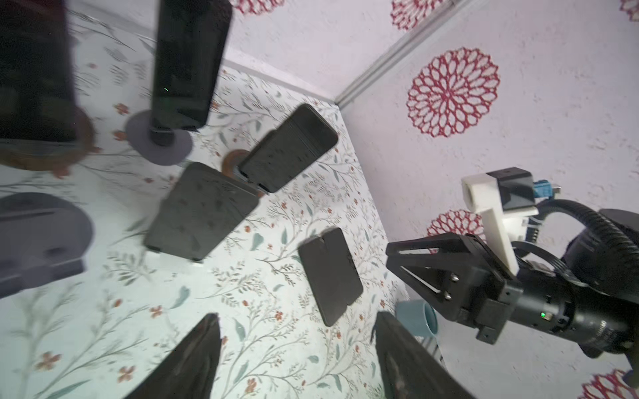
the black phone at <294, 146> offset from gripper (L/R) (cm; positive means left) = +0.5
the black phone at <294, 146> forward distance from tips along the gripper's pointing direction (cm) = 24.3
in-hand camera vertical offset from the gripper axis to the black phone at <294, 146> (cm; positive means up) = +0.9
